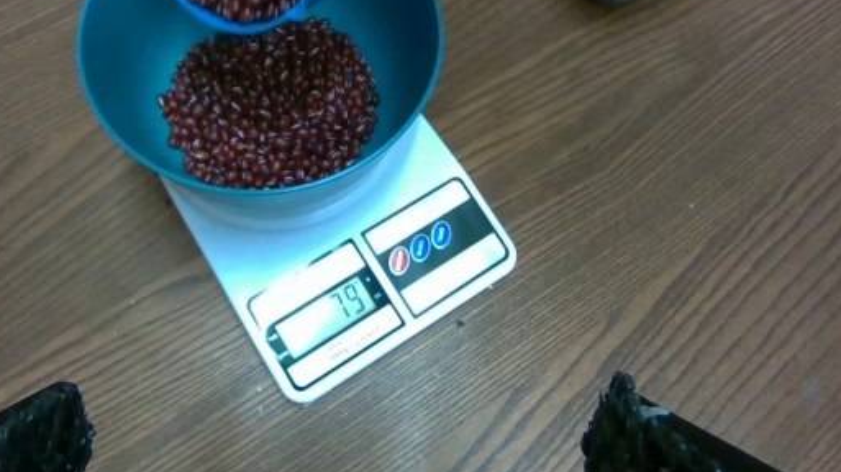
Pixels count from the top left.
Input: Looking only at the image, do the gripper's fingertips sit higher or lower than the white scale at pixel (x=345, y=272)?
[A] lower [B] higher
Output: [A]
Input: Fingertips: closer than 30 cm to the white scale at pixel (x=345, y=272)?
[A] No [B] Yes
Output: [B]
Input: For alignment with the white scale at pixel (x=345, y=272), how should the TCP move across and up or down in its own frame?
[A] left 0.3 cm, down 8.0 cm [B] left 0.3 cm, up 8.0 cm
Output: [A]
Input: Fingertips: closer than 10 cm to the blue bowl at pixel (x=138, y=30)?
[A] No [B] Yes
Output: [A]
